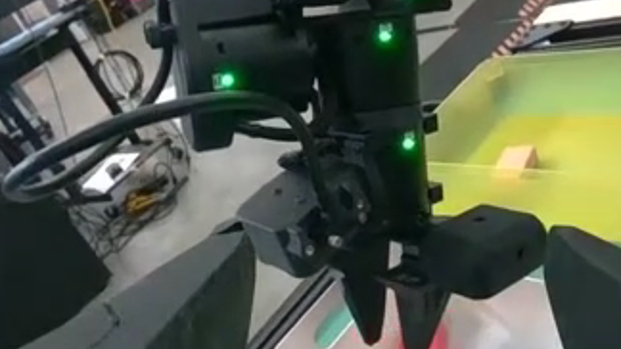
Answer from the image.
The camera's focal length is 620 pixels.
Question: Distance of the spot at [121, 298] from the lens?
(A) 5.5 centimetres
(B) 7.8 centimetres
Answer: B

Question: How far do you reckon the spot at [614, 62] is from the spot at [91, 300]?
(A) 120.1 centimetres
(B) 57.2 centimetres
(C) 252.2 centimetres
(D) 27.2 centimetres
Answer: C

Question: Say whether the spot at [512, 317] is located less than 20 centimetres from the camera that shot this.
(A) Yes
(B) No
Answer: B

